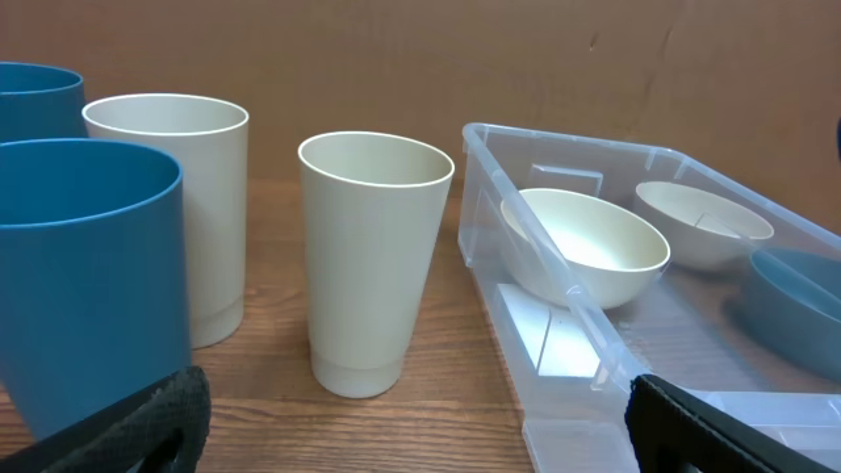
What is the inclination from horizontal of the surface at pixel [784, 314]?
85°.
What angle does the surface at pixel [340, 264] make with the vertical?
6°.
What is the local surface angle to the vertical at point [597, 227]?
39°.
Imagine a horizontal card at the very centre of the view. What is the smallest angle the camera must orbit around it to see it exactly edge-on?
28°.
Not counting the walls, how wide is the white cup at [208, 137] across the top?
0.09 meters.
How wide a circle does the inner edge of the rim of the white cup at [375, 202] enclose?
0.08 meters.
